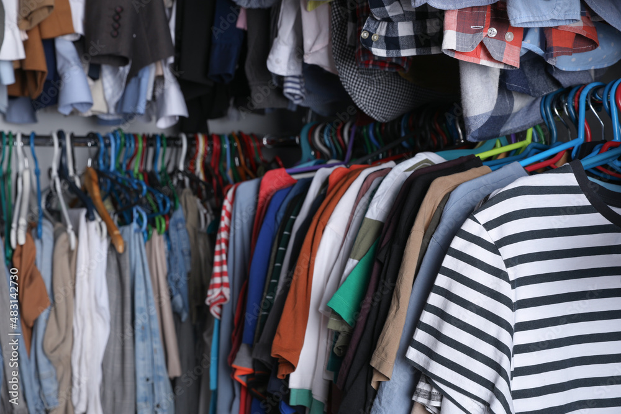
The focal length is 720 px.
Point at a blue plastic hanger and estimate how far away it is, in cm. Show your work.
Location: (38, 187)
Opposite edges: (33, 131), (40, 237)
Span in the image = √((40 − 33)² + (237 − 131)²) = 106 px
True span ≈ 20.8 cm
Depth = focal length × true span ÷ span in the image = 720 × 20.8 ÷ 106 = 141.3 cm
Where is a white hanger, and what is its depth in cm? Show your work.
Location: (60, 191)
Opposite edges: (51, 133), (72, 249)
Span in the image = √((72 − 51)² + (249 − 133)²) = 118 px
True span ≈ 24.4 cm
Depth = focal length × true span ÷ span in the image = 720 × 24.4 ÷ 118 = 148.9 cm
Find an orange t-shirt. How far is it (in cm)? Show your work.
Location: (305, 275)
Opposite edges: (279, 376), (340, 169)
Span in the image = √((340 − 279)² + (376 − 169)²) = 216 px
True span ≈ 34.4 cm
Depth = focal length × true span ÷ span in the image = 720 × 34.4 ÷ 216 = 114.7 cm
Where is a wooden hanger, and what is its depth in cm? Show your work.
Location: (102, 209)
Opposite edges: (86, 167), (122, 253)
Span in the image = √((122 − 86)² + (253 − 167)²) = 93 px
True span ≈ 19.1 cm
Depth = focal length × true span ÷ span in the image = 720 × 19.1 ÷ 93 = 147.9 cm
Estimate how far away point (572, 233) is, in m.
0.98
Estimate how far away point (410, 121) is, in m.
1.39
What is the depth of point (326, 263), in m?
1.14
